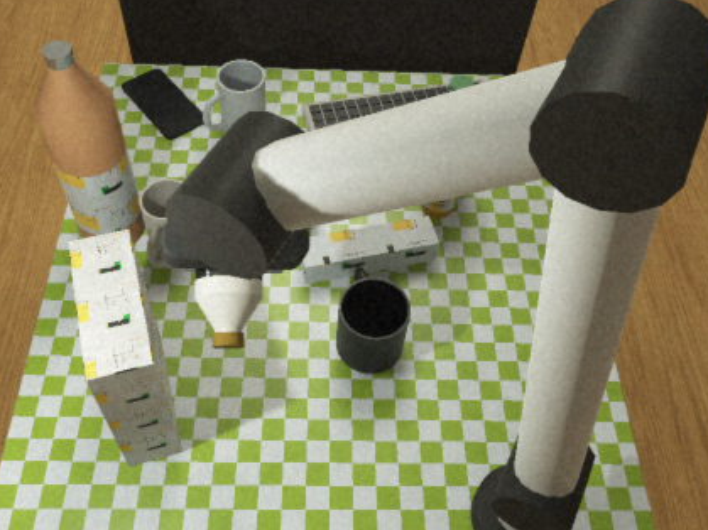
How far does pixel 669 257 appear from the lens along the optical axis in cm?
190.9

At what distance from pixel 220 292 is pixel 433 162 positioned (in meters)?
0.340

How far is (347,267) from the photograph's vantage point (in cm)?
102.2

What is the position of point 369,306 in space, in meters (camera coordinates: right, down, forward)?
(0.019, 0.052, 0.988)

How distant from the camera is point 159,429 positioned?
82.6 centimetres

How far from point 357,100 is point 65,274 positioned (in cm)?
50.6

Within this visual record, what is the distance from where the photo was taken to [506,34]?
1448 millimetres

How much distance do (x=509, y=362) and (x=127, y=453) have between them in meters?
0.468

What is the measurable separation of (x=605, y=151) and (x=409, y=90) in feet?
2.899

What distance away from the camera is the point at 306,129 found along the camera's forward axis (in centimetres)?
118.8

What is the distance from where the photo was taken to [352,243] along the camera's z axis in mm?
1022

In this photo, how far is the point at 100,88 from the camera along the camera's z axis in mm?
860

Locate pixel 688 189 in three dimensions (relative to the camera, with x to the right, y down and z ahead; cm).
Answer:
(87.8, -19.8, 203.7)

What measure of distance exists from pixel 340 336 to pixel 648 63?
622 mm

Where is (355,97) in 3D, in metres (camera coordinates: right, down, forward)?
(0.003, -0.265, 1.214)

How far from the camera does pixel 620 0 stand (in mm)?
397

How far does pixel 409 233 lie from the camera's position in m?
1.037
